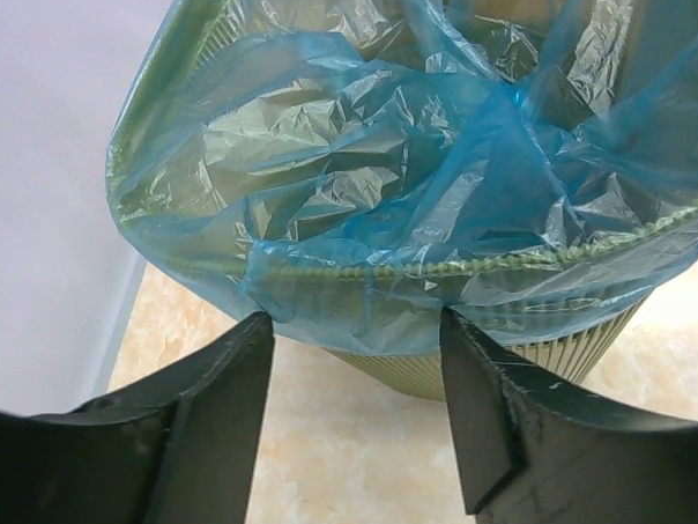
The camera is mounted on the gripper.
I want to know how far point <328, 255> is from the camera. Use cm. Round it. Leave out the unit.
13
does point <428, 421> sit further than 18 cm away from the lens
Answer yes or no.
Yes.
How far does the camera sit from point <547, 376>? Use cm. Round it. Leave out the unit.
9
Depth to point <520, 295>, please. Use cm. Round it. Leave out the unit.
13
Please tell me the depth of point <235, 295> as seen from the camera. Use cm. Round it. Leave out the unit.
15
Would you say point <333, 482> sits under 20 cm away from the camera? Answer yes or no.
No.
